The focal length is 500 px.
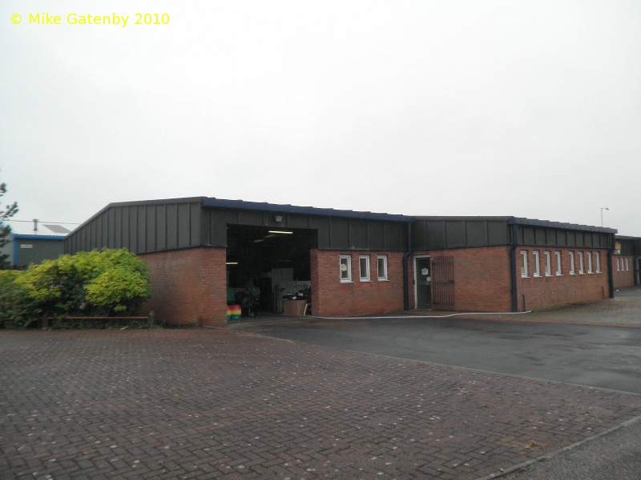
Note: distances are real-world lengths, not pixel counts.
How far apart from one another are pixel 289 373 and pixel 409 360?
9.17ft

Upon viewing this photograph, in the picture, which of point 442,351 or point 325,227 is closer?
point 442,351

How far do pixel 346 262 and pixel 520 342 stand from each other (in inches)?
410

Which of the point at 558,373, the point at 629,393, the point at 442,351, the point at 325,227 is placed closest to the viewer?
the point at 629,393

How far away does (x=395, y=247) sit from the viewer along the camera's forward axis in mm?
24078

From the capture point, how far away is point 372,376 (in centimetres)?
881

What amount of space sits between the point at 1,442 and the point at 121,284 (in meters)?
12.5

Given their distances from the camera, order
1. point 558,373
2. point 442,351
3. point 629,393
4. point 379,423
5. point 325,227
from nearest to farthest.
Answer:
1. point 379,423
2. point 629,393
3. point 558,373
4. point 442,351
5. point 325,227

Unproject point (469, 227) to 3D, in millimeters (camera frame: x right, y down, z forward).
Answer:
(6600, -551, 22312)

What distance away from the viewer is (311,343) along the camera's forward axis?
13086 millimetres

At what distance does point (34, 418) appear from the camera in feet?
20.0

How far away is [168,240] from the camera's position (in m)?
19.4

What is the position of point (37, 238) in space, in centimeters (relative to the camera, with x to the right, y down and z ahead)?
(-2135, -9, 3788)

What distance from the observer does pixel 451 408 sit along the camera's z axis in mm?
6762

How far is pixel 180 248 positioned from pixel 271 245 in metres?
8.60

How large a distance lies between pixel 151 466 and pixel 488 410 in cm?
428

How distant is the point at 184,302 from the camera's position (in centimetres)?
1855

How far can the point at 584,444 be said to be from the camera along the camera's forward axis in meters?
5.43

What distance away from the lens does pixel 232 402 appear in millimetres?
6988

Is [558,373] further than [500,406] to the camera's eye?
Yes

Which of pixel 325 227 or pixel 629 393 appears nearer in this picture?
pixel 629 393

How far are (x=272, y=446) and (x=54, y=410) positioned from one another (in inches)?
124

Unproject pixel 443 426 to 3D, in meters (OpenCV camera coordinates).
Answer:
(1.47, 2.23, 5.99)
